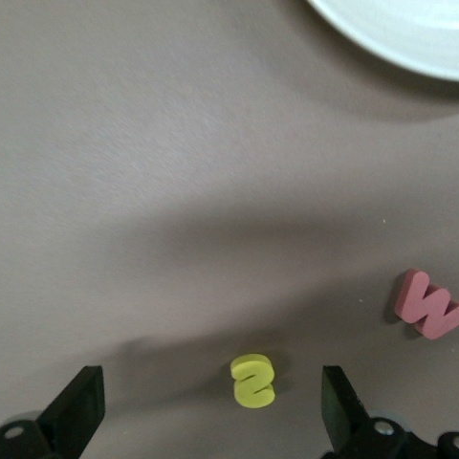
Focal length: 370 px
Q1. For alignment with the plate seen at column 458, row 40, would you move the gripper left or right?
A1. right

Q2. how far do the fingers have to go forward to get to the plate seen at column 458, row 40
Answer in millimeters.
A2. 6 mm

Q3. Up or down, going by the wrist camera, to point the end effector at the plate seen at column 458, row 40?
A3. up

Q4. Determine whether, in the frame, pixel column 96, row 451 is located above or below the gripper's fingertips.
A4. below

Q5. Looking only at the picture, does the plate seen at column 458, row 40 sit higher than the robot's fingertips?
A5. yes

